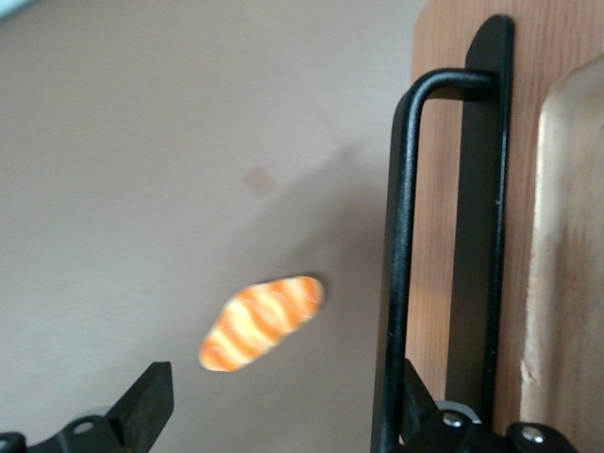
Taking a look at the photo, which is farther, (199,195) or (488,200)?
(199,195)

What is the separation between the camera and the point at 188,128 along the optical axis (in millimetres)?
383

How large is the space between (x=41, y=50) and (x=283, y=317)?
37.0 cm

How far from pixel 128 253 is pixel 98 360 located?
11.6cm

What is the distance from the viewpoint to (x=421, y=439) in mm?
91

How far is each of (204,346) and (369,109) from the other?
306mm

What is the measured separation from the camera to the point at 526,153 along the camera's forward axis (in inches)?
5.00

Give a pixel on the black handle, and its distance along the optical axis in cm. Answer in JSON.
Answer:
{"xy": [401, 256], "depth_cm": 12.6}

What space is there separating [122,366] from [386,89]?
404mm

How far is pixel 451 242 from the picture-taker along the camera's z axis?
0.543ft

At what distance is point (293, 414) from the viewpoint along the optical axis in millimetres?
390

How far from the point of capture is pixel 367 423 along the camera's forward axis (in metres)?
0.389

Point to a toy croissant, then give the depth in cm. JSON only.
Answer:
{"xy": [260, 321], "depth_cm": 37.8}

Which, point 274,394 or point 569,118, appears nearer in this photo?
point 569,118

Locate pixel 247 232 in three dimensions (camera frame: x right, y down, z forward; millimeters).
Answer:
(-60, 1, 387)

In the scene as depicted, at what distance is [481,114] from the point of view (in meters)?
0.149

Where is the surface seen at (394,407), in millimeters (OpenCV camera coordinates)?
(31, 60, 124)

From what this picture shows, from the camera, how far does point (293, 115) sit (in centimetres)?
38.6

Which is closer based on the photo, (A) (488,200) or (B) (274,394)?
(A) (488,200)
